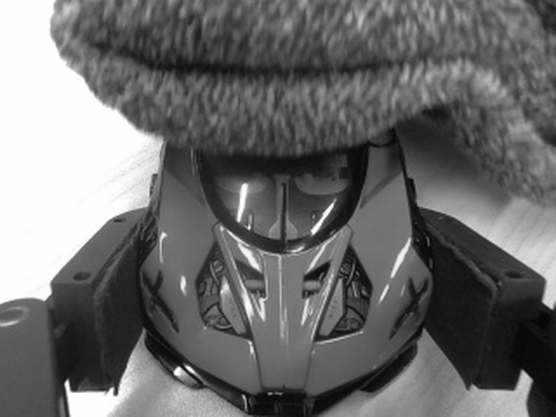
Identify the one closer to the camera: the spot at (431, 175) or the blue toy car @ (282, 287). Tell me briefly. Should be the blue toy car @ (282, 287).
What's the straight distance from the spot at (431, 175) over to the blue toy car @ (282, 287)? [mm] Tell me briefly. Around 79 mm.
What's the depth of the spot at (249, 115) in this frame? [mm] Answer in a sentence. It's about 76 mm away.
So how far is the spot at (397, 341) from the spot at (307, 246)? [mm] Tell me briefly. roughly 25 mm
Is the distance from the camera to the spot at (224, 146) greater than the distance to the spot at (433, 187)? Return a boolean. false
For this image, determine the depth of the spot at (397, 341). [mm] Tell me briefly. Roughly 75 mm from the viewpoint.
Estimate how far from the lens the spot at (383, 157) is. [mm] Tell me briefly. 88 mm.
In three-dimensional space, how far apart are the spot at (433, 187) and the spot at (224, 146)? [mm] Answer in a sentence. That's roughly 79 mm.
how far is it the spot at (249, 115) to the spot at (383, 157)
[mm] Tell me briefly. Straight line: 33 mm.
